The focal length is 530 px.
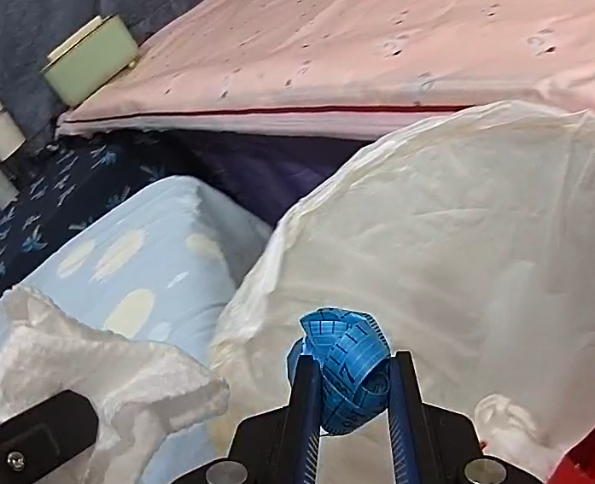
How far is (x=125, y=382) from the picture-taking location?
0.149 m

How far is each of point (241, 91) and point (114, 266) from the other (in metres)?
0.197

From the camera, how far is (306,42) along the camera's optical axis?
1.672 ft

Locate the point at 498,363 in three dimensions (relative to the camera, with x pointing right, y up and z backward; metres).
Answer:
(0.157, -0.096, -0.389)

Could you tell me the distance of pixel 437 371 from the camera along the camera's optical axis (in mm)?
391

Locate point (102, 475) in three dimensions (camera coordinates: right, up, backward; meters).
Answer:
(-0.059, -0.068, -0.137)

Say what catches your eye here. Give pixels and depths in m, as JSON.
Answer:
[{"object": "towel", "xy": [79, 378], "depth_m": 0.145}, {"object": "rolled blue measuring tape", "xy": [348, 361], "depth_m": 0.111}]

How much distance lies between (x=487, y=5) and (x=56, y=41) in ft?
3.228

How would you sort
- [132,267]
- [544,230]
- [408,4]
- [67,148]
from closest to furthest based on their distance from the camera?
[544,230] → [132,267] → [408,4] → [67,148]

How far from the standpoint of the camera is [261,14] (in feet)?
2.444

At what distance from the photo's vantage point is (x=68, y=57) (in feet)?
2.997

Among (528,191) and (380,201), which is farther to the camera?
(380,201)

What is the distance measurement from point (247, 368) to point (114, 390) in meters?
0.119

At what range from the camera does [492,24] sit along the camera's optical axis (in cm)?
34.5

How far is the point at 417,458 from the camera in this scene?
8.1 cm

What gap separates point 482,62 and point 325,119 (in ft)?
0.447

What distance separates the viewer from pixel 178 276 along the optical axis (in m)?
0.377

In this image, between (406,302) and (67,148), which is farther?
(67,148)
